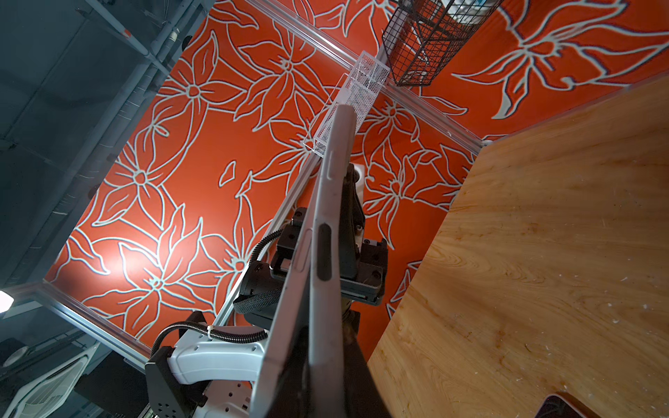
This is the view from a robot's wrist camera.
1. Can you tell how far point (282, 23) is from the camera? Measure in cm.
Estimated at 74.7cm.
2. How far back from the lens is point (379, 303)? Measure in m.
Depth: 0.193m.
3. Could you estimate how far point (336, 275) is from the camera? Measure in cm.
Point (336, 275) sits about 8.2cm away.
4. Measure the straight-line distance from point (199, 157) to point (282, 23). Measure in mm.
roughly 477mm
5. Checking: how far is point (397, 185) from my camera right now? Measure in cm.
About 74.9cm.
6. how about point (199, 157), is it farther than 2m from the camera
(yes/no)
no
